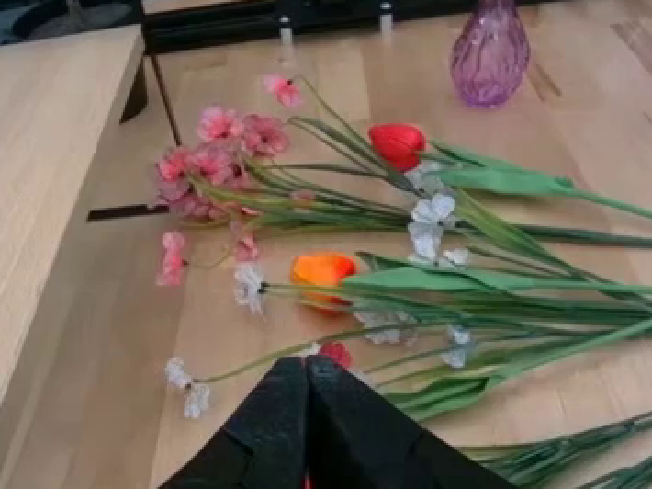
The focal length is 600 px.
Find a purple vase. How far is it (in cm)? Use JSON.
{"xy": [489, 56], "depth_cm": 47.3}
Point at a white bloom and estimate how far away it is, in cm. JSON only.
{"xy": [248, 274], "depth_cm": 37.1}
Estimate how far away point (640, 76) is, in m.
0.501
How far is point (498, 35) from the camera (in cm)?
46.5
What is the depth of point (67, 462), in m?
0.325
